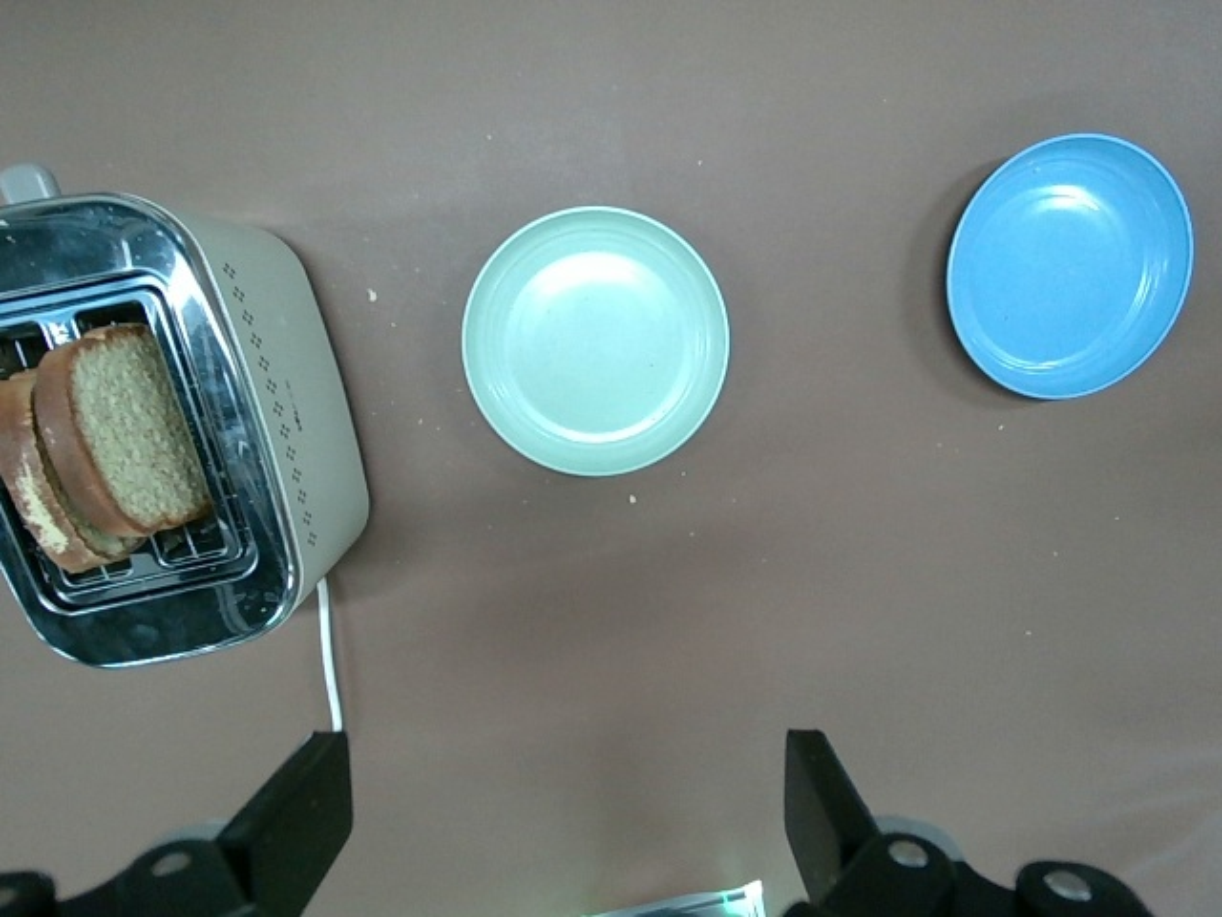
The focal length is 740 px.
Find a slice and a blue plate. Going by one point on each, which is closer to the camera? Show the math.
Slice: pixel (111, 425), depth: about 35.8 cm
Blue plate: pixel (1072, 249), depth: about 57.8 cm
Compare the depths: 35.8 < 57.8
Answer: slice
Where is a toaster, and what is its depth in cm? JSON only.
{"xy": [222, 295], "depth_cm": 38.6}
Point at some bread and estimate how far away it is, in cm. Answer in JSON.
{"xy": [73, 545], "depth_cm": 35.8}
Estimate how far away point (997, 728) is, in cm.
67.3
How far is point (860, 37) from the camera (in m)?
0.541
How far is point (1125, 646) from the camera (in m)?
0.665
